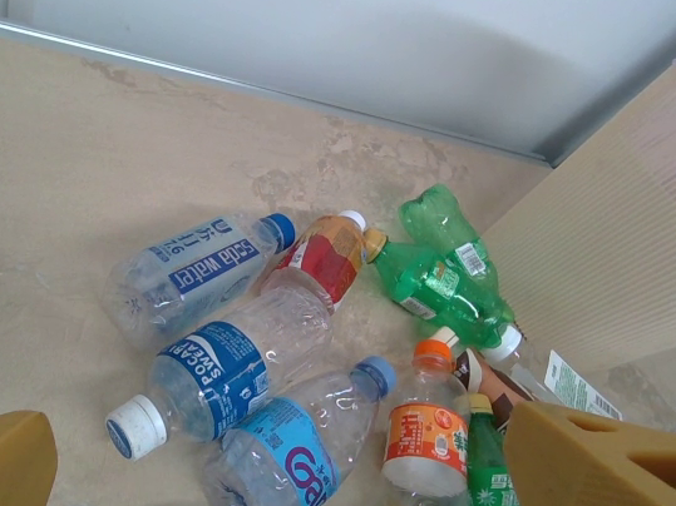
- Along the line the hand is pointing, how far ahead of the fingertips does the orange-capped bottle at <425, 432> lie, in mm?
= 180
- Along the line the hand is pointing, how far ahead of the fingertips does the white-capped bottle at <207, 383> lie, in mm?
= 145
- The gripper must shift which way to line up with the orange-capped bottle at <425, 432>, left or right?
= right
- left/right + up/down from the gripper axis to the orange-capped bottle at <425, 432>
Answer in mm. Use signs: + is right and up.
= 106, -193
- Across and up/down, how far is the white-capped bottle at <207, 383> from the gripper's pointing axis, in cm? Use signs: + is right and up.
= -3.8, -11.8
